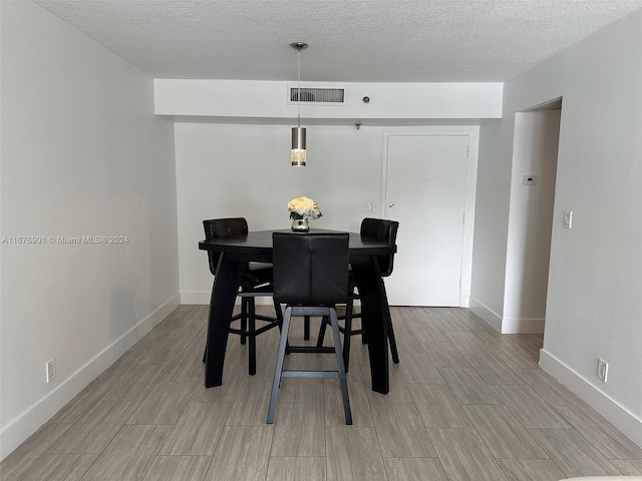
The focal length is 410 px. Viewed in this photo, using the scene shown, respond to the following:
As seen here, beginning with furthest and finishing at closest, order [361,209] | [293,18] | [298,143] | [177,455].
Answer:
[361,209] → [298,143] → [293,18] → [177,455]

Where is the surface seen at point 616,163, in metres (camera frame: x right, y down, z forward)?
(1.71, -0.44, 2.39)

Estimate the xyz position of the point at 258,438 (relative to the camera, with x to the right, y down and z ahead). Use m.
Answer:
(-0.33, 1.05, 2.18)

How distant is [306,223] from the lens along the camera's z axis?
3051 millimetres

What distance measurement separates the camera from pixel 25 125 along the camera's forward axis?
216cm

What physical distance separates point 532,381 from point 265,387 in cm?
186

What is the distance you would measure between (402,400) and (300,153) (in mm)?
1833

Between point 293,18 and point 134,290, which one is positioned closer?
point 293,18

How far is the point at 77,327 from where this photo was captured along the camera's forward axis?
2.65 meters

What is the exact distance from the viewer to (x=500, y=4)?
7.27 ft

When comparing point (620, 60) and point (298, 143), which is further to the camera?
point (298, 143)

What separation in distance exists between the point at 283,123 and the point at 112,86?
1.77 m

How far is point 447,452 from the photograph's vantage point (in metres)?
2.08

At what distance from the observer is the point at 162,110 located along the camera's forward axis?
3.98 m

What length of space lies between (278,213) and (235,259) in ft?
6.82

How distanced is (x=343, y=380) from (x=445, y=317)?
7.90 feet

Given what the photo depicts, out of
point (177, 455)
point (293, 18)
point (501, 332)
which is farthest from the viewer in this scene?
point (501, 332)

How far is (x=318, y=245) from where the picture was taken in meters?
2.20

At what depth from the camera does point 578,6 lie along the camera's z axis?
87.4 inches

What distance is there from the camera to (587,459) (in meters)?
2.04

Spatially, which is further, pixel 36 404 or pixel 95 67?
pixel 95 67

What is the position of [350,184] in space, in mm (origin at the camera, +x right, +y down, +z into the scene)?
(331, -623, 4625)

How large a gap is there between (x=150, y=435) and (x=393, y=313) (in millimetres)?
2920
